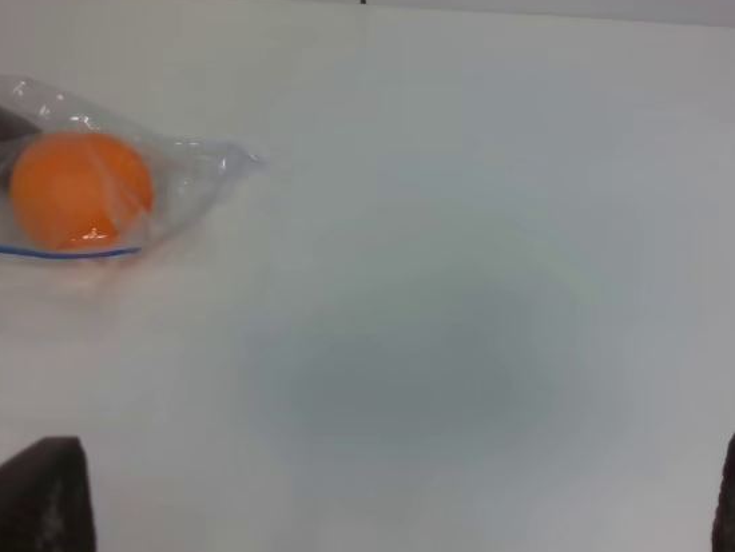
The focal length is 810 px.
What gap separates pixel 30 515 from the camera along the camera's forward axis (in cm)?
10.8

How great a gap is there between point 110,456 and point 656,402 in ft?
0.950

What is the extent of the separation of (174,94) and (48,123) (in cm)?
9.0

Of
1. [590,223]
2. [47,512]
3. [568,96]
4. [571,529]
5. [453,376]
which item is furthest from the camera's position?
[568,96]

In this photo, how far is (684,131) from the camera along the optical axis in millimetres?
585

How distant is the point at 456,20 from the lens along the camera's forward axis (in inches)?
26.73

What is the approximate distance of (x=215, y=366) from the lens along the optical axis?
0.458 meters

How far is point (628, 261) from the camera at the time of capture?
505 mm

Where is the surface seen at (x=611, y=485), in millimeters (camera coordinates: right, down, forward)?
(122, 105, 407)

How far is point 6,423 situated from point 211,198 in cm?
18.8

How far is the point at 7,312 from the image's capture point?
0.484 metres

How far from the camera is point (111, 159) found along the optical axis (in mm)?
481

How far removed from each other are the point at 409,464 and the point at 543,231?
18.9 cm

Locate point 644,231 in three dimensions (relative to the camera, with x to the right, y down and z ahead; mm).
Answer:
(177, -28, 521)

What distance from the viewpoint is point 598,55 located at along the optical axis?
647mm

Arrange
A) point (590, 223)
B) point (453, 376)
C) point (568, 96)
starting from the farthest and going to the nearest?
point (568, 96), point (590, 223), point (453, 376)

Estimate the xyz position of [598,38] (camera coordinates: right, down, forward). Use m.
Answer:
(0.187, -0.193, 0.664)

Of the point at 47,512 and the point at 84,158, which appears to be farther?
the point at 84,158

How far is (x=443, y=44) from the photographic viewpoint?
25.86 inches

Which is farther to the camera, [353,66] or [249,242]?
[353,66]

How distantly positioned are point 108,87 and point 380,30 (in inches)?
8.59

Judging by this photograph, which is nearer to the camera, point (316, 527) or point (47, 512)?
point (47, 512)

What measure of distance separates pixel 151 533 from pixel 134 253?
0.184 meters
